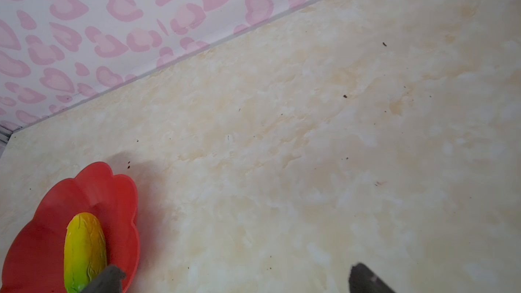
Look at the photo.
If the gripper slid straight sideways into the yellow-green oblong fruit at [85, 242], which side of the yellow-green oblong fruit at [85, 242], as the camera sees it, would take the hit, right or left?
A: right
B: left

A

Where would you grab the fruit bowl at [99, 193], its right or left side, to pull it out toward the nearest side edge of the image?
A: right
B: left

B

